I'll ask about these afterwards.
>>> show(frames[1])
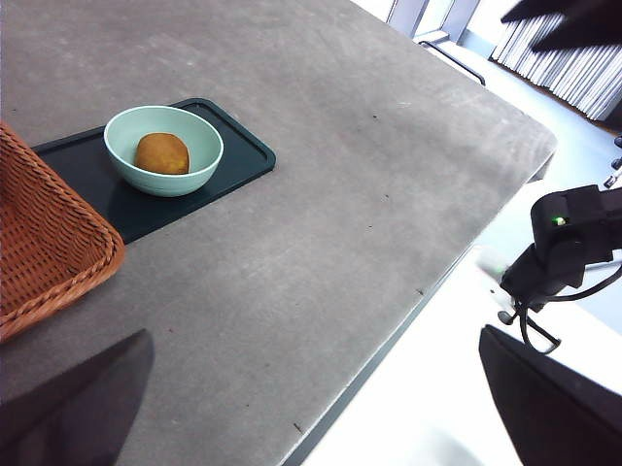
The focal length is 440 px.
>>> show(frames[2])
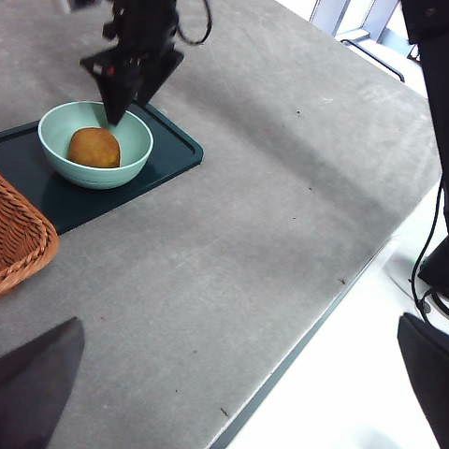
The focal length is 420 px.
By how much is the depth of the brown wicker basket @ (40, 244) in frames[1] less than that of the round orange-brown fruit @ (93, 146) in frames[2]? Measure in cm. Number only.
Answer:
6.6
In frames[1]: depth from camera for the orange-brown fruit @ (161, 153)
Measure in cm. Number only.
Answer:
47.4
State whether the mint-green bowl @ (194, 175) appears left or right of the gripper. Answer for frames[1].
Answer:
left
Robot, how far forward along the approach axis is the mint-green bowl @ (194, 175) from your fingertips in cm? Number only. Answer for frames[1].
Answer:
35.2
